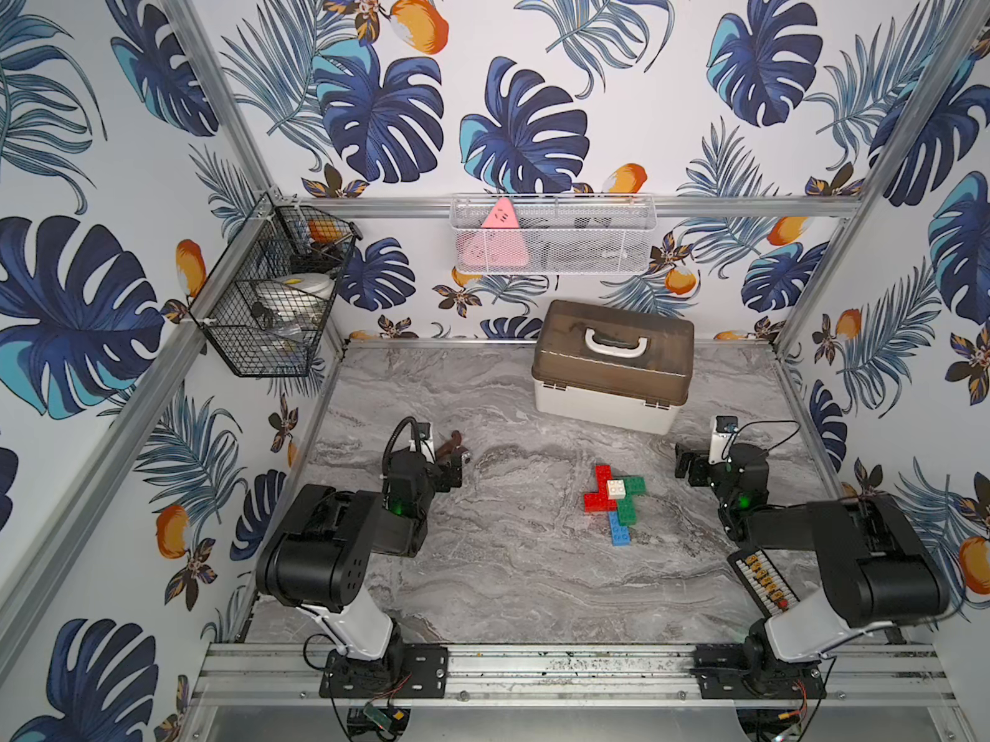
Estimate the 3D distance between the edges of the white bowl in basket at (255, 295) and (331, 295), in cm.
12.3
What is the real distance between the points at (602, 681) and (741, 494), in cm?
37.7
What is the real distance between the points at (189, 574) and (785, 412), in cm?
123.0
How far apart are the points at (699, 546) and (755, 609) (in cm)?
13.6
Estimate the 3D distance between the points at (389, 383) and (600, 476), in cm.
57.5
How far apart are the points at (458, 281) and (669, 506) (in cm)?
71.0
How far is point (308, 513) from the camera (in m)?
0.515
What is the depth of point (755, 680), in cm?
68.6
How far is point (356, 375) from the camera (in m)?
1.181
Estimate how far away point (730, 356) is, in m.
1.220
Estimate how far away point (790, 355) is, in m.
1.250
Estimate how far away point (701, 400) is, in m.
1.138
